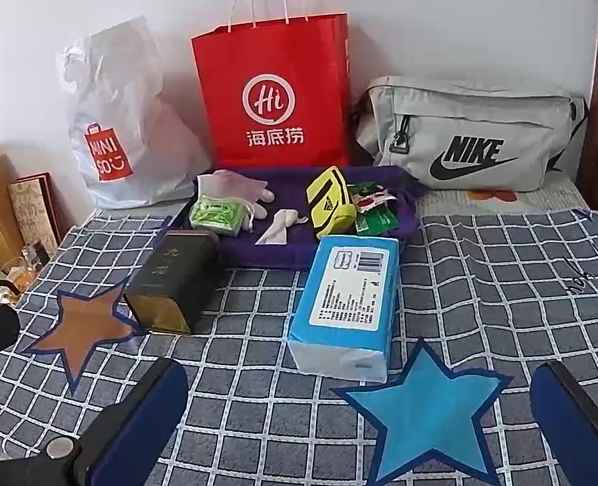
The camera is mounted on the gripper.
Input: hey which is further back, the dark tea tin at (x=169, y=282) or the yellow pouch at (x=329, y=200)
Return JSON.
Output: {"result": "yellow pouch"}
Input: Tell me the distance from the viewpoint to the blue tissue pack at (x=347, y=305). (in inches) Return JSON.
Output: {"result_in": 15.0}
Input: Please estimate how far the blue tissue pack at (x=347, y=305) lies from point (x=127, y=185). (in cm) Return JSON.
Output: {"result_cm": 47.2}
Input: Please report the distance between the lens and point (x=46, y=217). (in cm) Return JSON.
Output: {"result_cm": 93.0}
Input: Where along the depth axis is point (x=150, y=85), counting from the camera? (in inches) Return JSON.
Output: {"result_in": 22.9}
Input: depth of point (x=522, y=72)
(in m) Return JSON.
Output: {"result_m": 0.613}
